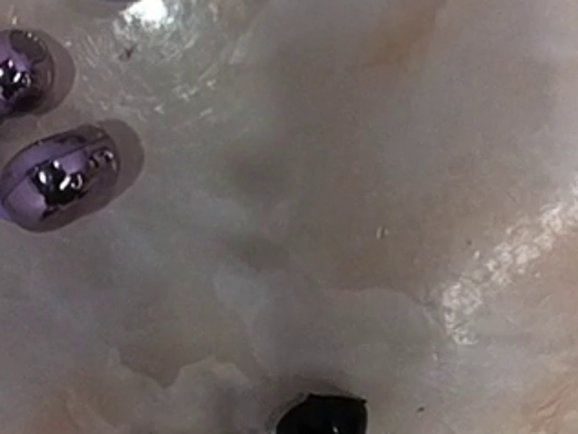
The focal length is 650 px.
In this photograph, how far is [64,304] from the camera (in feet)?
0.34

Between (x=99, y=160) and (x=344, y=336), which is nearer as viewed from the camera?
(x=99, y=160)

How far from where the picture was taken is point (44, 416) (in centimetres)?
11.0

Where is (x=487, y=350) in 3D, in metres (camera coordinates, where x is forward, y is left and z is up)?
(0.107, -0.034, -0.024)

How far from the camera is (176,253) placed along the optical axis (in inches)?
3.99

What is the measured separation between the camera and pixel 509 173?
0.324ft

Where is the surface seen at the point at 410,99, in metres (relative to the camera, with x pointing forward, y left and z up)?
(0.095, -0.018, 0.018)

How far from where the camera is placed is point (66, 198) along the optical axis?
8.4cm

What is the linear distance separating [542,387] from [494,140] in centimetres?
4.8

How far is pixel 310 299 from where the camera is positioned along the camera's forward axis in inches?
4.09

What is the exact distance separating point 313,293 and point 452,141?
0.03 m

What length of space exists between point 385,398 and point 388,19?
0.06 m

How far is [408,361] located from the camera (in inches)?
4.23

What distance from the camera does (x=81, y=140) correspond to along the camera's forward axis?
0.279 ft

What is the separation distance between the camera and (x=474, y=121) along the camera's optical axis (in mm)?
96

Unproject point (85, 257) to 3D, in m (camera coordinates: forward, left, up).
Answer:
(0.102, 0.033, -0.007)

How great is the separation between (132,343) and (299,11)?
6.0 cm

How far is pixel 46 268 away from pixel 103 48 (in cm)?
3.7

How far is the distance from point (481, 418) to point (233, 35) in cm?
7.9
